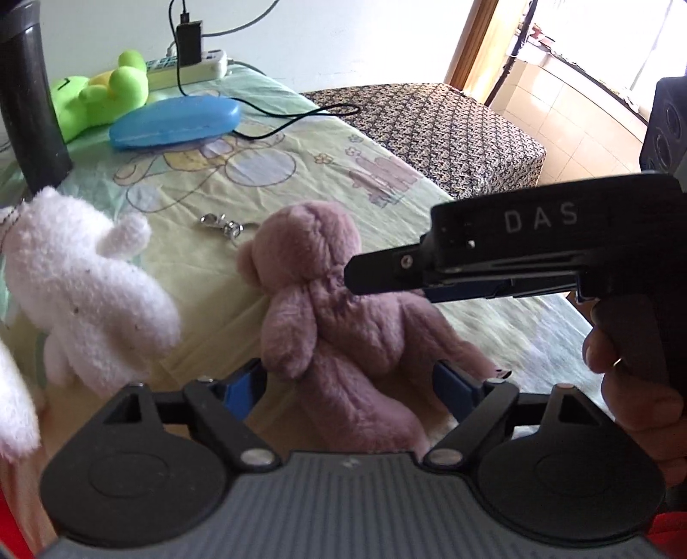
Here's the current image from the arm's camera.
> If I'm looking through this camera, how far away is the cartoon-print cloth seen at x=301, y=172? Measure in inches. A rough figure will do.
Around 11 inches.
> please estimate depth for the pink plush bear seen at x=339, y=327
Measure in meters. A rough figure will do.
Around 0.15 meters.
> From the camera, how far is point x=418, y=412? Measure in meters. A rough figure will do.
Around 0.17 meters.
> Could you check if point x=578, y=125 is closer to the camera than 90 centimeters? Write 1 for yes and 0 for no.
0
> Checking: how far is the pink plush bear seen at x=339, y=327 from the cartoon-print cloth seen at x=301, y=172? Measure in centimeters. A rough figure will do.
Around 18 centimeters.
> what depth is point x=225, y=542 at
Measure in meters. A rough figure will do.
Around 0.04 meters.
